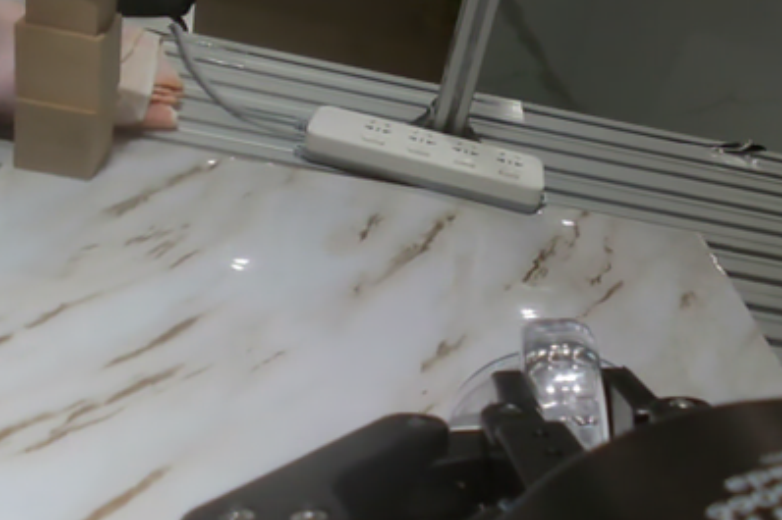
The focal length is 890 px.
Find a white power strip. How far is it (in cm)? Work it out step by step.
Location: (395, 152)
Endpoints: (306, 130), (543, 186)
Size in pixels = sqrt((543 - 306)**2 + (186 - 130)**2) = 244 px
Physical size ~ 22.1 cm
Depth = focal length * physical size / size in pixels = 890 * 22.1 / 244 = 80.6 cm
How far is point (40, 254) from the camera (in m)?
0.612
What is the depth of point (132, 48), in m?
0.853
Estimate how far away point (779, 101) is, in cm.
201.9
